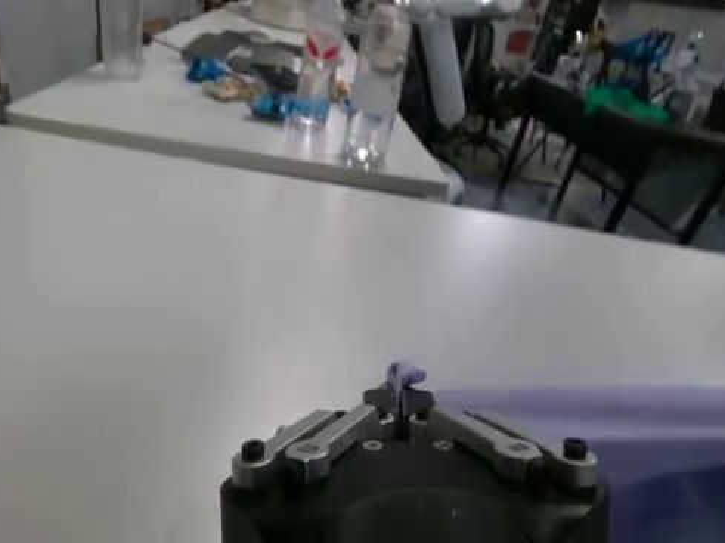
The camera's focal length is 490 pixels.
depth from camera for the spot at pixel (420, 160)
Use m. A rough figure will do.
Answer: 0.77m
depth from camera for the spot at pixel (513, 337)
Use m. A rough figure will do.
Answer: 0.40m
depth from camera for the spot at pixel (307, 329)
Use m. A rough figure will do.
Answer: 0.36m
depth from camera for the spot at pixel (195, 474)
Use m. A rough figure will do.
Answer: 0.24m
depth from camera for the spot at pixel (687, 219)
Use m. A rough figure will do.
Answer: 2.39m
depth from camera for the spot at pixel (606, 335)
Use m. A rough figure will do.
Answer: 0.44m
